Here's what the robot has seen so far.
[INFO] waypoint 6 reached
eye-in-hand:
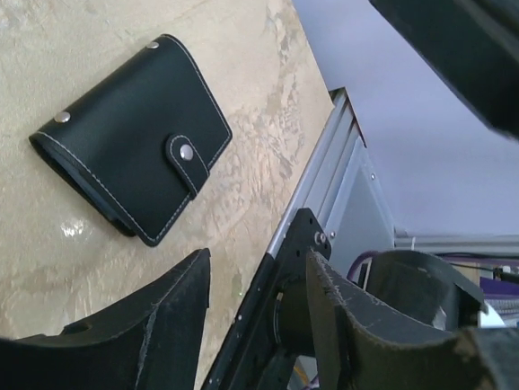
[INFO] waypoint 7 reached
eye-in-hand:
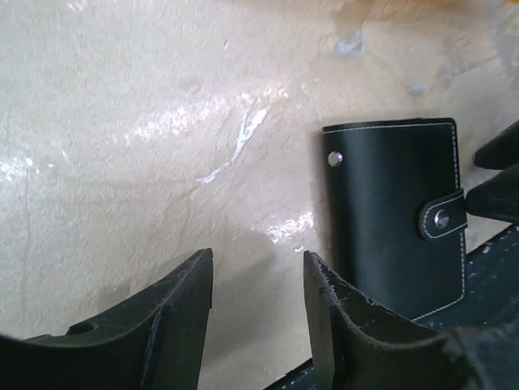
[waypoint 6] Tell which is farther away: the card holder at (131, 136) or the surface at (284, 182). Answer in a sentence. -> The surface at (284, 182) lies farther out.
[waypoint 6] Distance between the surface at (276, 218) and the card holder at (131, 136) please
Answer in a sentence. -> That's roughly 16.7 cm.
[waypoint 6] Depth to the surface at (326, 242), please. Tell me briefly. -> Depth: 36.7 cm.
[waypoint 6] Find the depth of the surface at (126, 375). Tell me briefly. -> Roughly 6.5 cm.
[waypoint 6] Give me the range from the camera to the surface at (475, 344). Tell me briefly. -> Depth: 3.1 cm.
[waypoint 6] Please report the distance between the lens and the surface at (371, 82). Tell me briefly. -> Somewhere near 43.7 cm.
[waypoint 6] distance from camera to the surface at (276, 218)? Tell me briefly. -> Somewhere near 32.0 cm.
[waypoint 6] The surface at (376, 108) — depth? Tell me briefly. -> Roughly 45.9 cm from the viewpoint.
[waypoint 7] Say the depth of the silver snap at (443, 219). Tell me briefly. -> Roughly 17.2 cm from the viewpoint.
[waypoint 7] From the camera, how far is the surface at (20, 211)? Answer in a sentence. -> The depth is 13.0 cm.
